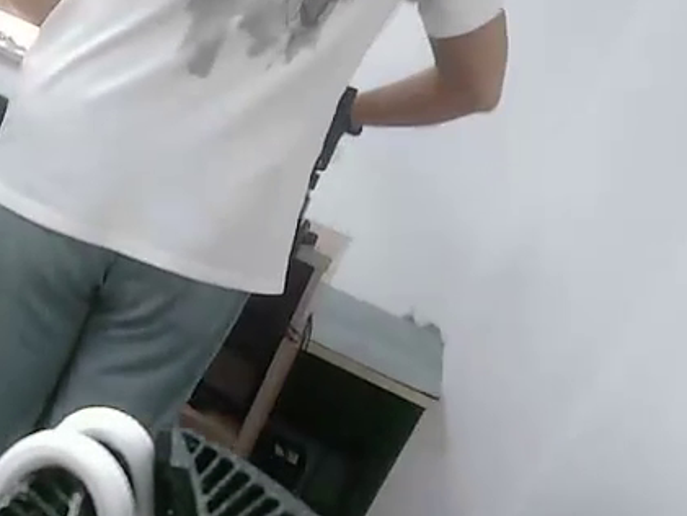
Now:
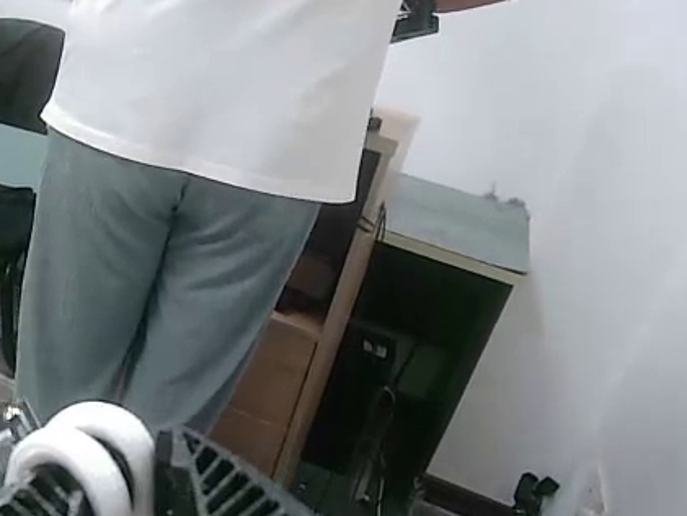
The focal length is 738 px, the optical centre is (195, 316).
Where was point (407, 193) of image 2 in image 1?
[334, 307]
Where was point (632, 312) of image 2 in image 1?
[533, 447]
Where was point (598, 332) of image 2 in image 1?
[500, 463]
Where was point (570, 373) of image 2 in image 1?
[471, 500]
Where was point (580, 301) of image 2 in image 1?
[485, 430]
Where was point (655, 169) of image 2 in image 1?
[562, 313]
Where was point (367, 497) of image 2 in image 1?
out of view
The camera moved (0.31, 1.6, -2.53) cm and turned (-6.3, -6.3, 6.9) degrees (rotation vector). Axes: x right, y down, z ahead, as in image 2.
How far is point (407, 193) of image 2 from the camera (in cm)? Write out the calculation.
Match in image 1: (334, 307)
Lens distortion: small
Without the rotation = (334, 307) rotated by (6.3, 6.3, -6.9) degrees = (414, 202)
Shift in y = 202 - 193 = 9 px, too small to triangulate
Estimated depth ≈ 151.5 cm
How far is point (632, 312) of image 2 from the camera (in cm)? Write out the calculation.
Match in image 1: (533, 447)
Lens distortion: small
Without the rotation = (533, 447) rotated by (6.3, 6.3, -6.9) degrees = (642, 322)
Shift in x = 642 - 632 = 10 px
Pixels from centre = 642 - 195 = 447 px
Depth = (focal length · move right - pixels from centre · move ahead) / shift = (738 · 0.31 - 447 · (-2.53)) / 10 = (228.78 - (-1130.91)) / 10 = 1359.69 / 10 = 136.0 cm
